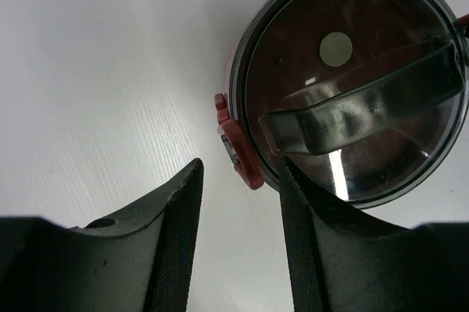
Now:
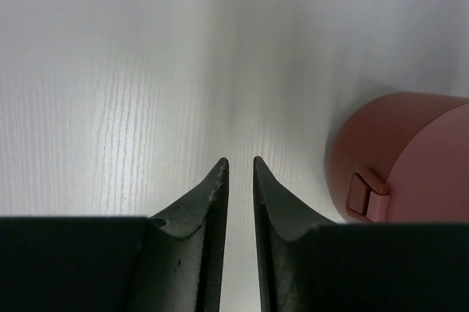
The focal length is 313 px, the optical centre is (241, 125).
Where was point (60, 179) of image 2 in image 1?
[43, 142]
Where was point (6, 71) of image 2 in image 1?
out of view
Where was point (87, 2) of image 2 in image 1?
[4, 6]
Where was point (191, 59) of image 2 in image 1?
[94, 16]
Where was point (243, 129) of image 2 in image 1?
[158, 54]
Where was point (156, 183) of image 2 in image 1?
[111, 121]
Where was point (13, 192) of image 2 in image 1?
[17, 162]
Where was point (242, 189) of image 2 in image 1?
[179, 102]
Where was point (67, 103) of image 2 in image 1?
[24, 84]
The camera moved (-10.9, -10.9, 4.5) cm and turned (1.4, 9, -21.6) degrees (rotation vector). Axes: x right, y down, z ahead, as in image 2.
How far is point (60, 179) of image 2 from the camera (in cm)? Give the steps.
Same point in image 1: (43, 142)
Lens distortion: small
Corrected for the turn = (43, 142) rotated by (-1.4, -9, 21.6) degrees = (-25, 59)
Shift in y = 59 - 179 = -120 px
Pixels from centre = 59 - 125 = -66 px
Depth = (focal length * move down - pixels from centre * move ahead) / shift = (313 * (-10.9) - (-66) * 4.5) / (-120) = (-3411.7 - (-297)) / (-120) = -3114.7 / (-120) = 26.0 cm
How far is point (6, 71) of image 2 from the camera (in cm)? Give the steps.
Same point in image 1: out of view, so can't triangulate
Depth ~ 23.4 cm
